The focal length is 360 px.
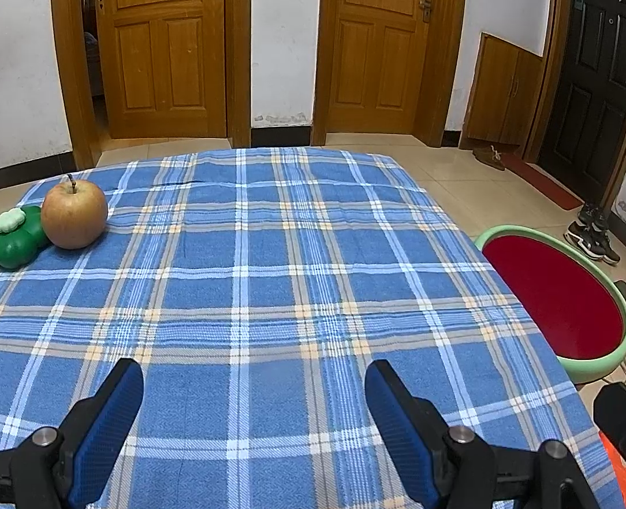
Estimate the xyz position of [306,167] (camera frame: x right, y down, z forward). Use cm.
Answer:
(-0.7, -11.5, 46.4)

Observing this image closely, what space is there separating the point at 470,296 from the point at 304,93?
178.0cm

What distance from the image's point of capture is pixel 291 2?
4.818 feet

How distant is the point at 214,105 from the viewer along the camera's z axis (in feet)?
6.18

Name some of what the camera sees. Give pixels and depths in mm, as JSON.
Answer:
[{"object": "blue plaid tablecloth", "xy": [238, 292], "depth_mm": 272}, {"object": "apple", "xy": [74, 214], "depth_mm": 262}, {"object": "green flower-shaped toy", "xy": [10, 237], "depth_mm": 253}]

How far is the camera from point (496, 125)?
2.35 m

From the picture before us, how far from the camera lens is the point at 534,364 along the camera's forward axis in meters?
0.24

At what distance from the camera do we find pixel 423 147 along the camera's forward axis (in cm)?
227.0

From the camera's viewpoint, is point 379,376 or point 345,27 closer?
point 379,376

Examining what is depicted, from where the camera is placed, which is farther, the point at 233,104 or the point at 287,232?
the point at 233,104

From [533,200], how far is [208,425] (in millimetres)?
2290

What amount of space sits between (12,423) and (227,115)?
2.02 m

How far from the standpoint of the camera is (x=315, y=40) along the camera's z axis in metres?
1.64

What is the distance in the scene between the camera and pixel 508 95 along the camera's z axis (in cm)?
219.3

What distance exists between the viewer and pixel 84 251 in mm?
290

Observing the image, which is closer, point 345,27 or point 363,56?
point 345,27

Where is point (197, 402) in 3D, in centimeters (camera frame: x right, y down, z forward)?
(-6.8, 9.0, 19.4)

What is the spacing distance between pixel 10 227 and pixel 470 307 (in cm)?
44.3
